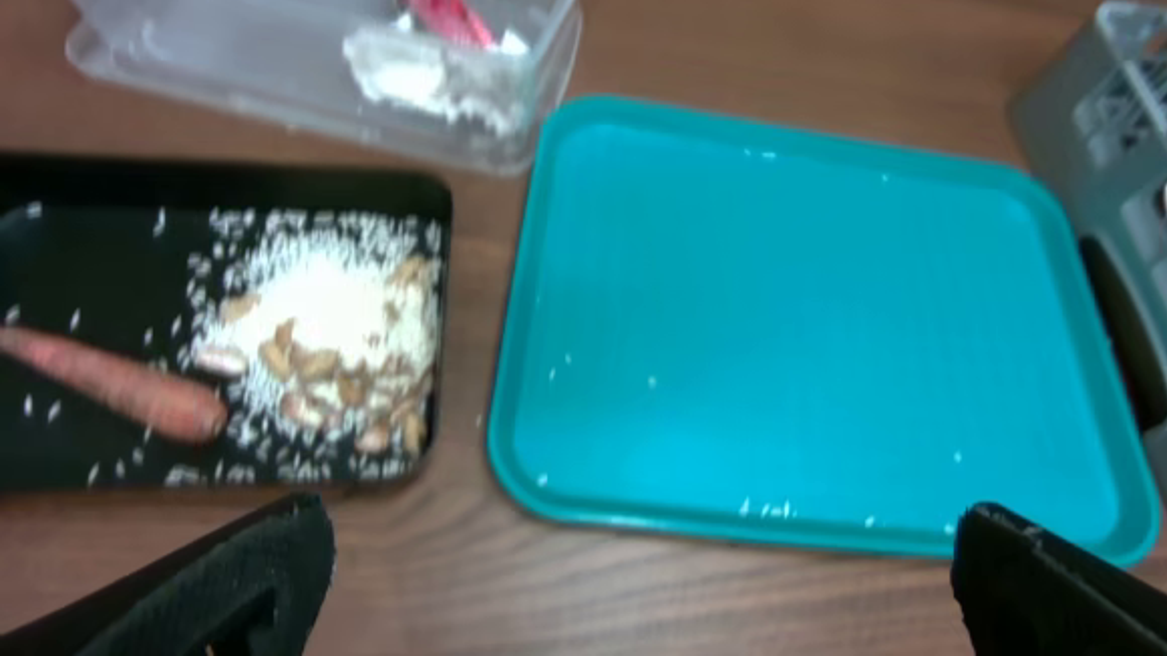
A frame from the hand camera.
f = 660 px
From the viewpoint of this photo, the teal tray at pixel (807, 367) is 419 millimeters away.
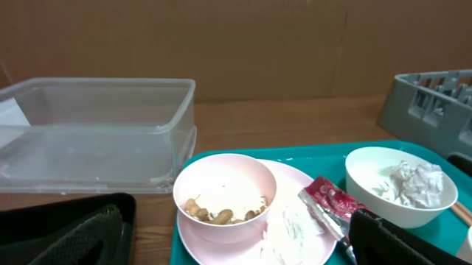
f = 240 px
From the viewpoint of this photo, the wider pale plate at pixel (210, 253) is 252 millimeters away.
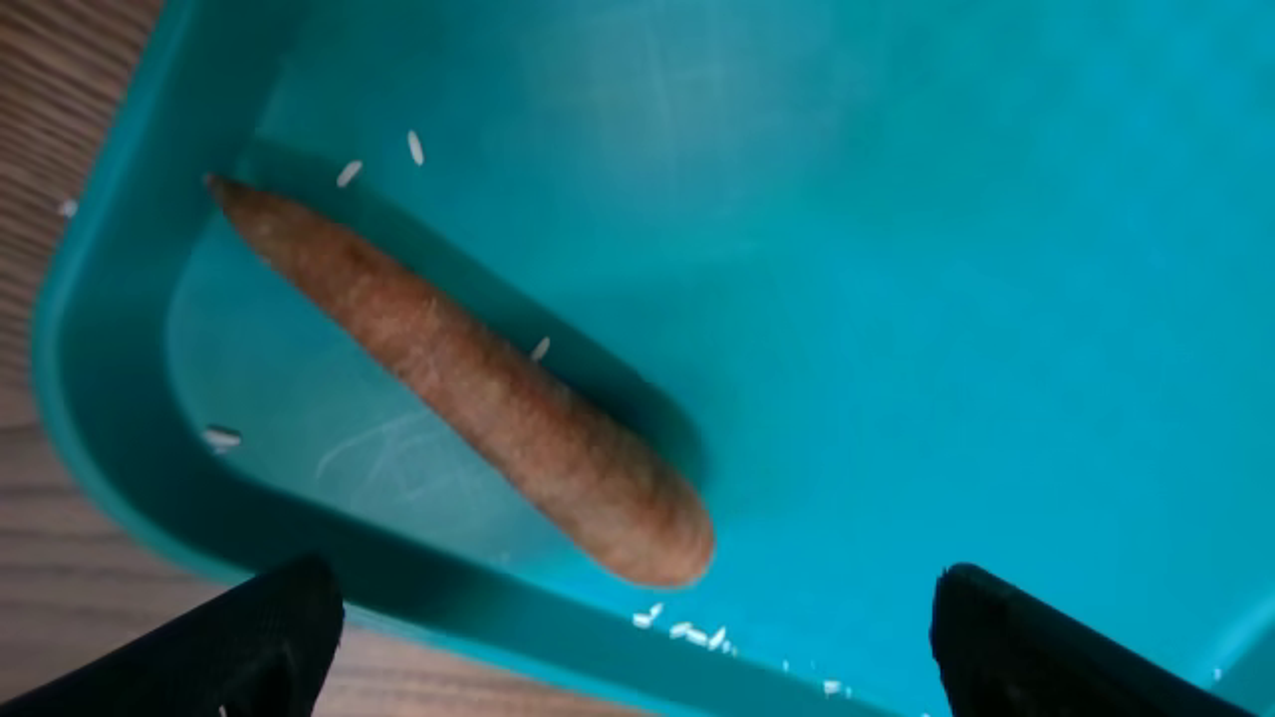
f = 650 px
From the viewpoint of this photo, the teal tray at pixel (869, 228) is 153 millimeters away.
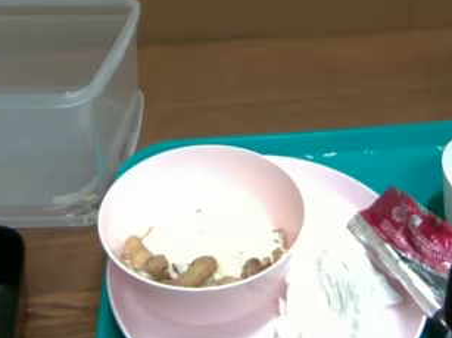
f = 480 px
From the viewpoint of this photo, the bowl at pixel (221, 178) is 334 millimeters away.
